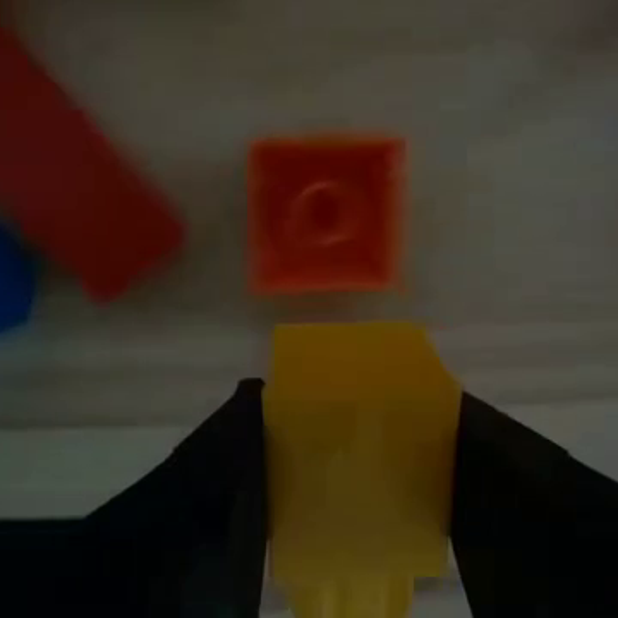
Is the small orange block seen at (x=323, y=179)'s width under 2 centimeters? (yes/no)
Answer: no
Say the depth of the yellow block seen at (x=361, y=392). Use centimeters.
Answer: about 8.7 centimeters
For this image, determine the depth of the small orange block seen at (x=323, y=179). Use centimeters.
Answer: about 11.9 centimeters
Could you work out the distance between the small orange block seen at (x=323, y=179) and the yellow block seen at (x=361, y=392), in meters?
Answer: about 0.052 meters
